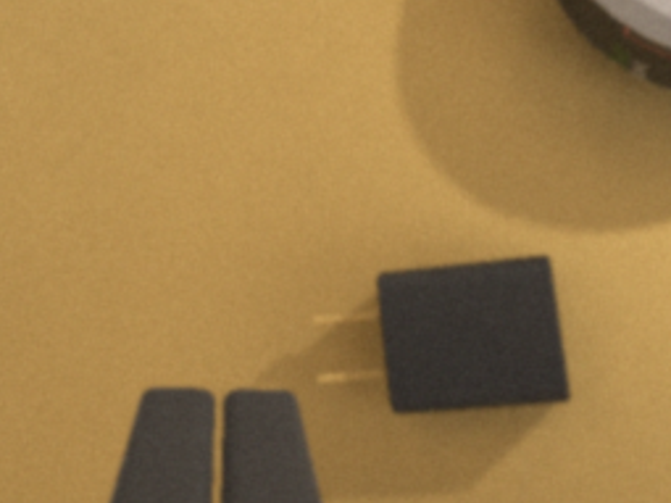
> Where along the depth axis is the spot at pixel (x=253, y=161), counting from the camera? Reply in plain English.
The depth is 0.242 metres.
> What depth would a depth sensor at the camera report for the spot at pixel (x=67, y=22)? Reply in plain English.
Roughly 0.257 metres from the viewpoint.
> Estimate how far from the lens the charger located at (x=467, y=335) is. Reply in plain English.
About 0.206 metres from the camera.
